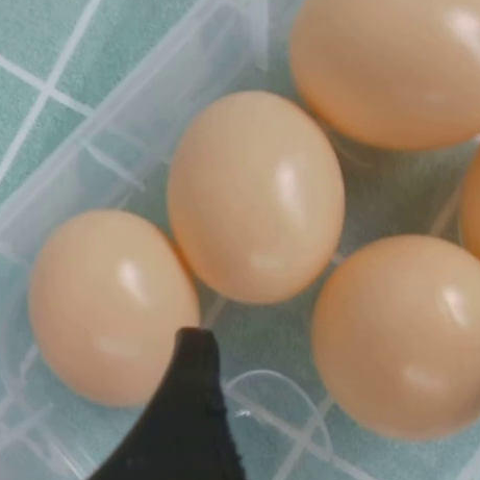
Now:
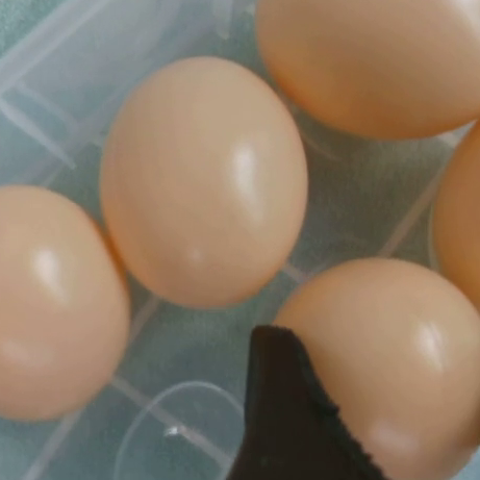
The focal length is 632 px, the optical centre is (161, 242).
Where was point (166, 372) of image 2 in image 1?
[237, 361]
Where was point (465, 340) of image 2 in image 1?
out of view
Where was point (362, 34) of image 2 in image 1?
[390, 63]
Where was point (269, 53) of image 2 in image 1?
[311, 80]
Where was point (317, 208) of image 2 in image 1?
[366, 210]
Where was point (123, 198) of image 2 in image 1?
[190, 214]
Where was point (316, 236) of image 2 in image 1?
[366, 235]
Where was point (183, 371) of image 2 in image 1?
[253, 359]
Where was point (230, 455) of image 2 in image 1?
[301, 430]
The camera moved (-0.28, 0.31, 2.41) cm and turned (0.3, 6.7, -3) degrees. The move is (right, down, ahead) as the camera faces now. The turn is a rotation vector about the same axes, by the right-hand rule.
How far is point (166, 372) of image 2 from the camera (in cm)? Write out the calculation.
In image 1: (237, 361)
Lens distortion: small
With the camera's turn undone = (237, 361) rotated by (-0.3, -6.7, 3) degrees = (156, 366)
Disparity in x = 156 - 166 = -10 px
Pixels from centre = 156 - 161 = -5 px
Depth = (focal length * move right - pixels from centre * move ahead) / disparity = (632 * (-0.28) - (-5) * 2.41) / (-10) = (-176.96 - (-12.05)) / (-10) = -164.91 / (-10) = 16.5 cm
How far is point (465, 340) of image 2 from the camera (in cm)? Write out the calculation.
In image 1: out of view, so can't triangulate
Estimated depth: about 11.9 cm
